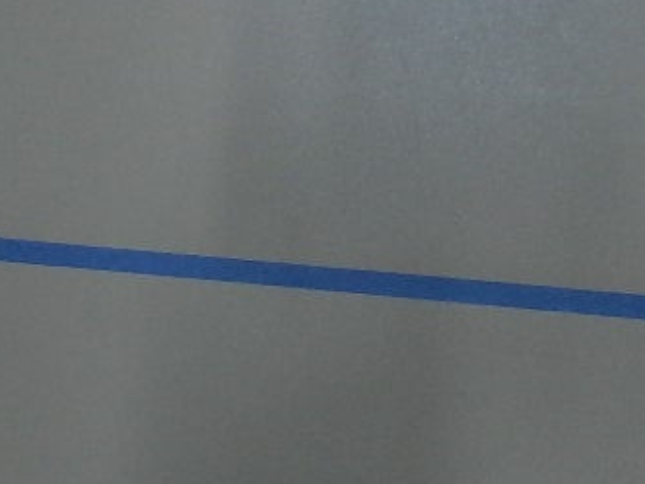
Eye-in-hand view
<question>Estimate the camera's range to the surface at <405, 189>.</question>
<answer>roughly 37.6cm</answer>
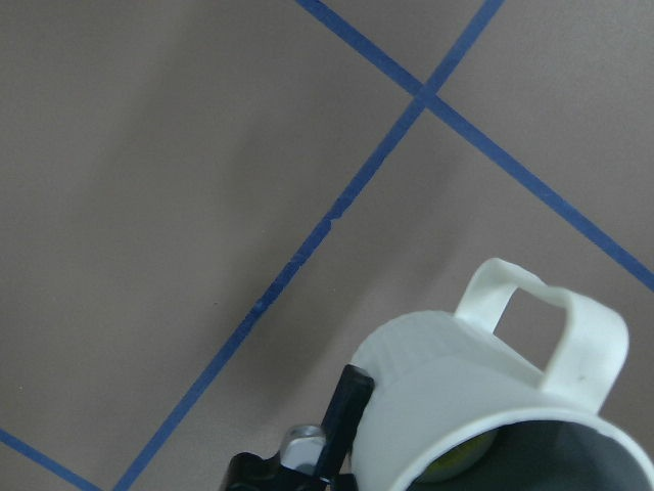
<question>Estimate the camera's range to the surface at <417, 102>.</question>
<answer>roughly 31.2cm</answer>
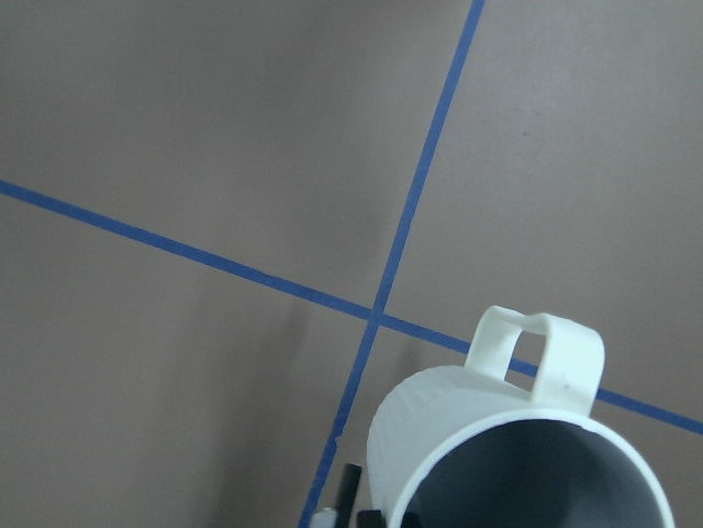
<question>Estimate the camera's range to the surface at <486, 168>.</question>
<answer>roughly 43.1cm</answer>
